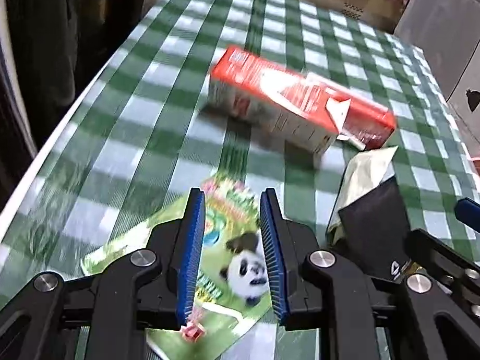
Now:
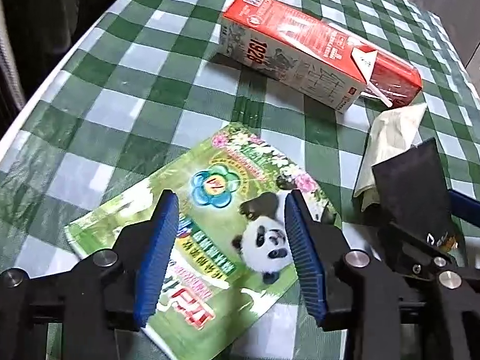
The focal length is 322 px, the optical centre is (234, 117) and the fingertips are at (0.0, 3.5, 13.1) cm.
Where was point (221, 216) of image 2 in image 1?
[210, 251]
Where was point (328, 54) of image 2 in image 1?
[305, 107]
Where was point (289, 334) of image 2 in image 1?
[269, 348]
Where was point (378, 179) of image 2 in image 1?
[344, 219]
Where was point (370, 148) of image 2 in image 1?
[343, 189]
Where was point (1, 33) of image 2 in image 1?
[13, 85]
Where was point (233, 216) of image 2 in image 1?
[220, 251]
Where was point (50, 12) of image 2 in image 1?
[57, 66]
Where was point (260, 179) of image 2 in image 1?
[242, 220]
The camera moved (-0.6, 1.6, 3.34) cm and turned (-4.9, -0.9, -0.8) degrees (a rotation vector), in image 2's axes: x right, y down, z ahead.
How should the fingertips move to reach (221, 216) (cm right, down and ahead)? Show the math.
Same point in image 1: (210, 251)
Lens distortion: small
Corrected for the turn = (210, 251) rotated by (4.9, 0.9, 0.8) degrees = (214, 219)
Shift in x = 214 - 221 = -7 px, too small to triangulate
Depth: about 16.4 cm
Right of the camera: about -0.7 cm
Down from the camera: about 5.3 cm
Offset = (right, down, depth) - fingertips = (-0.7, 5.3, 16.4) - (0.0, 3.5, 13.1) = (-0.7, 1.8, 3.3) cm
If I closed now, would that point be between the fingertips? no
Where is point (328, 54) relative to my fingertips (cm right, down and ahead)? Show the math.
Same point in image 1: (305, 107)
Lens distortion: too large to triangulate
Depth: about 22.4 cm
Right of the camera: about 6.9 cm
Down from the camera: about -4.5 cm
Offset = (right, down, depth) - fingertips = (6.9, -4.5, 22.4) - (0.0, 3.5, 13.1) = (6.9, -8.0, 9.3) cm
If I closed now, would that point be between the fingertips? no
